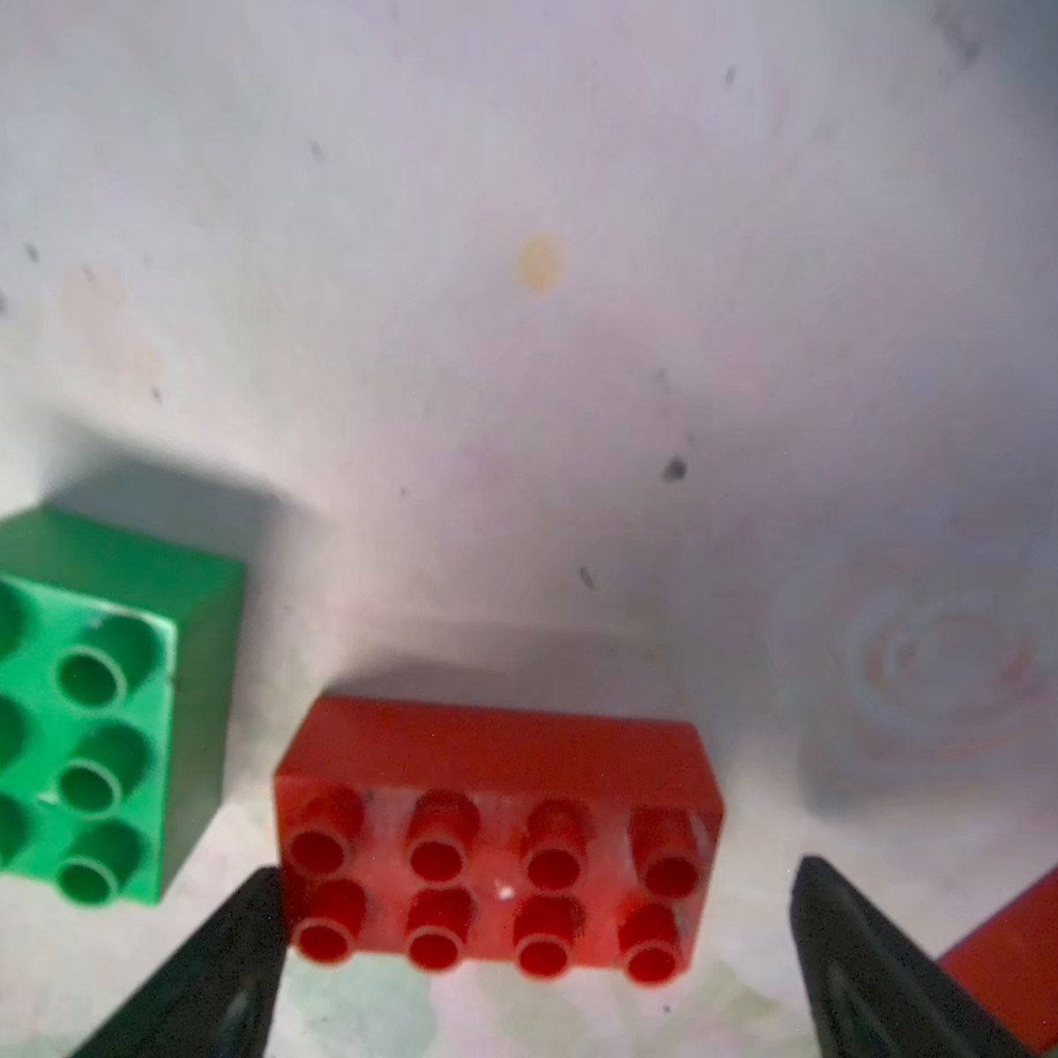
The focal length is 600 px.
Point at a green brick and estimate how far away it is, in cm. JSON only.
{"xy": [71, 724], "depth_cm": 8.2}
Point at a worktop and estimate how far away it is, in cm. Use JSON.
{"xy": [584, 273], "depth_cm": 7.9}
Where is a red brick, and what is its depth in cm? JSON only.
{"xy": [497, 853], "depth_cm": 8.8}
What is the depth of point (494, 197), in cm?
7.6
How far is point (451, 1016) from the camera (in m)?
0.127
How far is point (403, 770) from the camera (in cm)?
8.8
